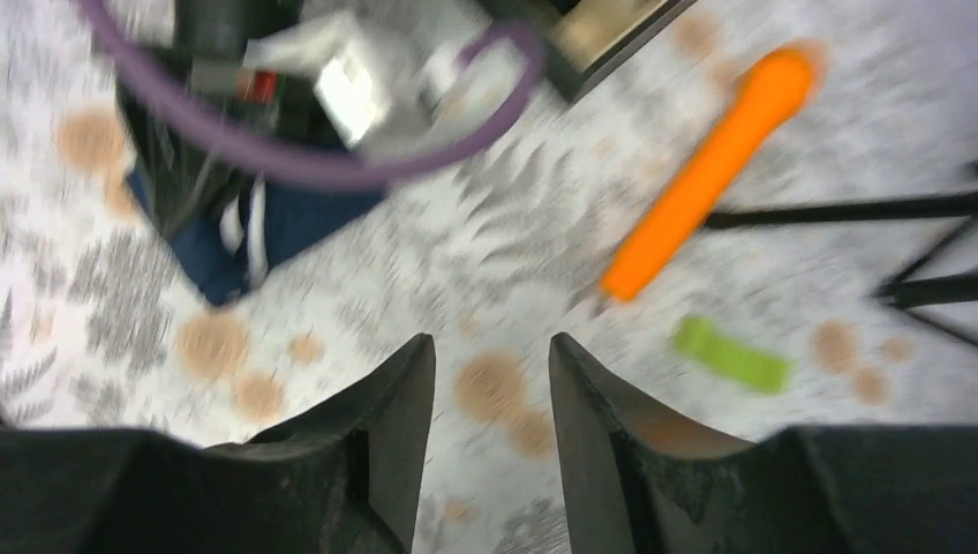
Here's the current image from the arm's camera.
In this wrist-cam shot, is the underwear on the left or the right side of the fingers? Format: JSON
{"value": "left"}
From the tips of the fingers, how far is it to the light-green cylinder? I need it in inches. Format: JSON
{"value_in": 10.5}
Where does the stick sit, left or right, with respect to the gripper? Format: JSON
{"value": "right"}
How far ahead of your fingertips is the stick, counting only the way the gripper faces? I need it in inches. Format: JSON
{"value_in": 7.7}
